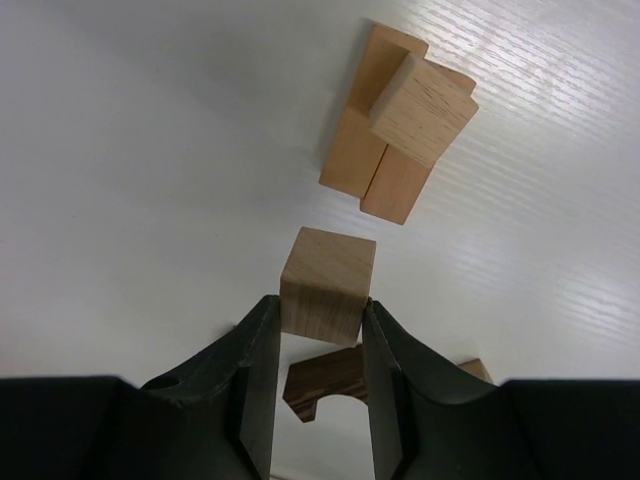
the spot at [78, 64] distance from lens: 20 cm
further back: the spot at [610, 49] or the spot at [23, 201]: the spot at [23, 201]
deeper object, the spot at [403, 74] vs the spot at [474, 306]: the spot at [474, 306]
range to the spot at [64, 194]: 23 cm
